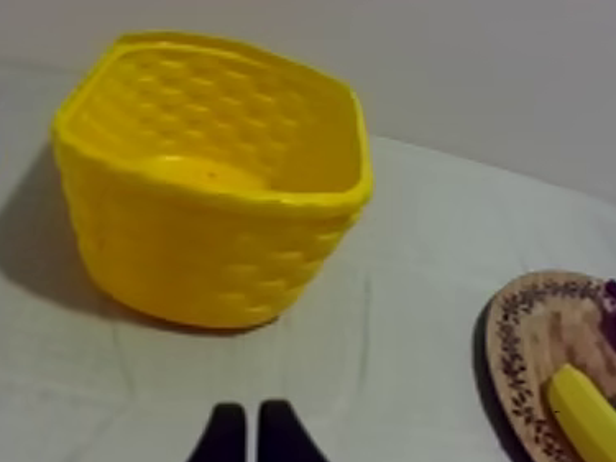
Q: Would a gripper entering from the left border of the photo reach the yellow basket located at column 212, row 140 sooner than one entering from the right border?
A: yes
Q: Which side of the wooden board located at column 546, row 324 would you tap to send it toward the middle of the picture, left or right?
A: right
